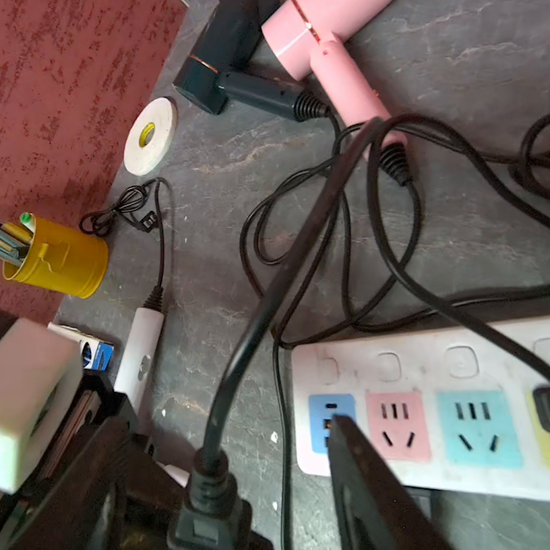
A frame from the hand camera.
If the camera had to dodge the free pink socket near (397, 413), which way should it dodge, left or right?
left

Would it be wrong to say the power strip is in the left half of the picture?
yes

